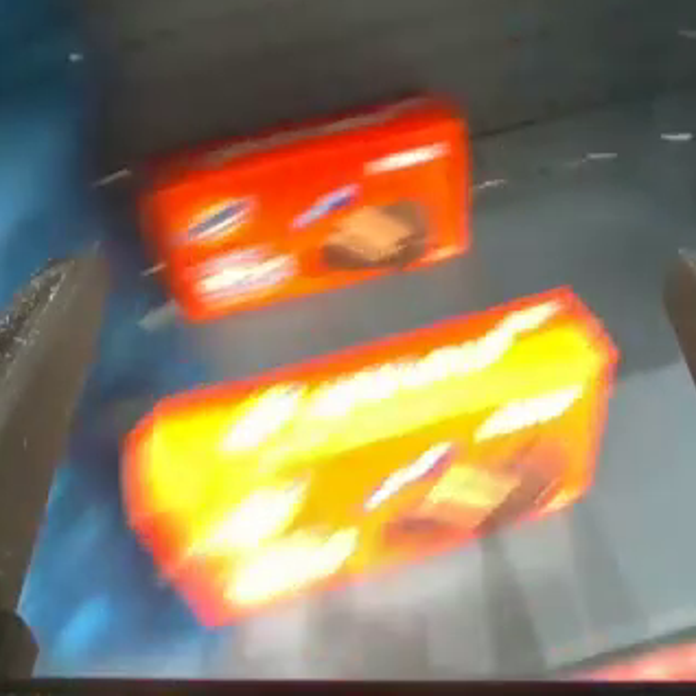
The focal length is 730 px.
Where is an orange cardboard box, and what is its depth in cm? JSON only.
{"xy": [296, 211], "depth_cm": 41.3}
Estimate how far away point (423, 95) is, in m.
0.430
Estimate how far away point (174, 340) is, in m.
0.415
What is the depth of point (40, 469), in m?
0.093
